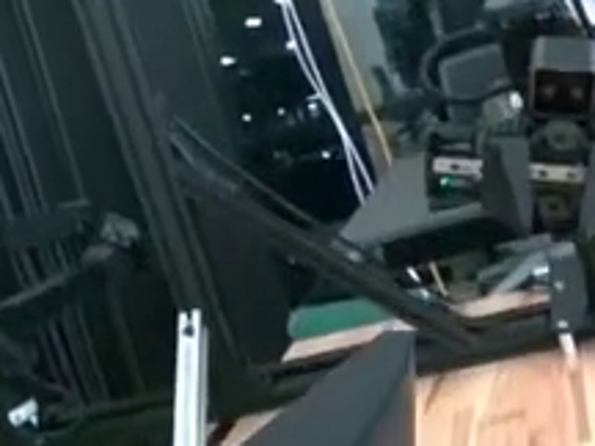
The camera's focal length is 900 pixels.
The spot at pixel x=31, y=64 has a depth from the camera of 2.98 meters.
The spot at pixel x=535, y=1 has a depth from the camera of 0.61 meters.
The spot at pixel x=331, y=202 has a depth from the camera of 3.95 meters.
